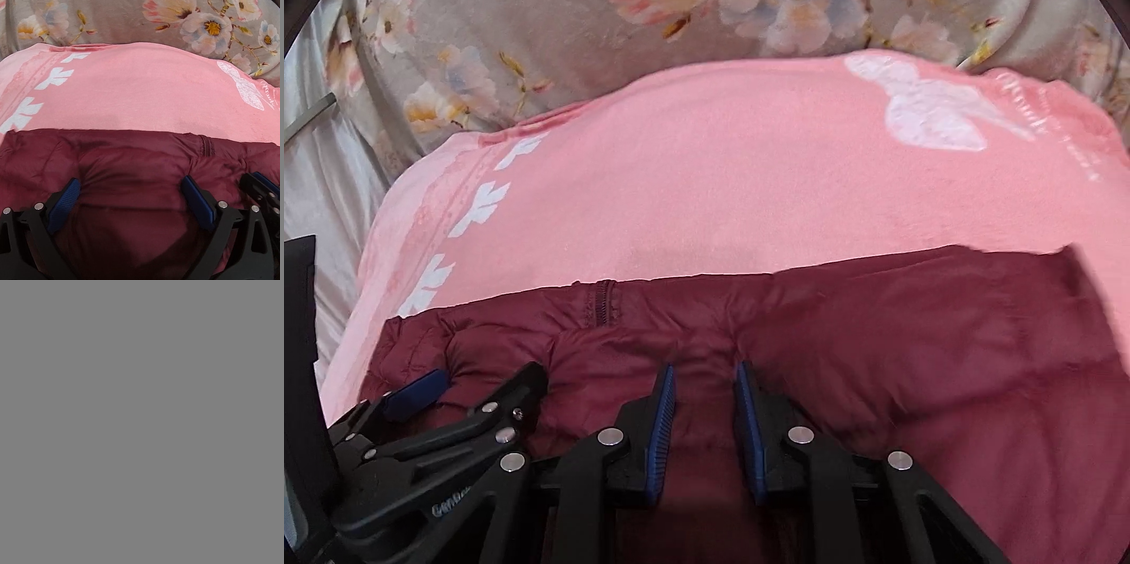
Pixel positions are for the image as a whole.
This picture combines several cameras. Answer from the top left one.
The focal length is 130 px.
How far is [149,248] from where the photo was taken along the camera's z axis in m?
0.068

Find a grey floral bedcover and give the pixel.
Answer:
(119, 23)

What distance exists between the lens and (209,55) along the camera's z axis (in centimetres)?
42.4

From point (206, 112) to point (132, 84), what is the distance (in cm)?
15.8

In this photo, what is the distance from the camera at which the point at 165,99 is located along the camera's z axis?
238mm

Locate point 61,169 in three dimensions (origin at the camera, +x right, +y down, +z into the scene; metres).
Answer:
(-0.072, 0.027, 0.106)

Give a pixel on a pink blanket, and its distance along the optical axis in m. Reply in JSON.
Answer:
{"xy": [141, 90], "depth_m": 0.250}

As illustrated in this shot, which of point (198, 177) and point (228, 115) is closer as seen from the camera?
point (198, 177)

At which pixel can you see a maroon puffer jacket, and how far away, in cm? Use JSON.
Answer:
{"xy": [130, 164], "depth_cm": 11.2}

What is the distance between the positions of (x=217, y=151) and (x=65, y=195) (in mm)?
156

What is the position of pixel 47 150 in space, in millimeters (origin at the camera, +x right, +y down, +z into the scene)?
(-95, 10, 113)

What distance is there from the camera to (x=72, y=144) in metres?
0.127

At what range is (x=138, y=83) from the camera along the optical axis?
265mm

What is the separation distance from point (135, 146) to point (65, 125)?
13.5cm

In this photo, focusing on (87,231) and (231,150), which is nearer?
(87,231)

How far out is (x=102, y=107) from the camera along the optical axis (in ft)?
0.716

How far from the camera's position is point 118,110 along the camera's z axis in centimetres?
21.5

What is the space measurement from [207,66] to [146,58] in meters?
0.210

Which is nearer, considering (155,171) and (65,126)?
(155,171)

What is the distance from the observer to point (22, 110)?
207 millimetres
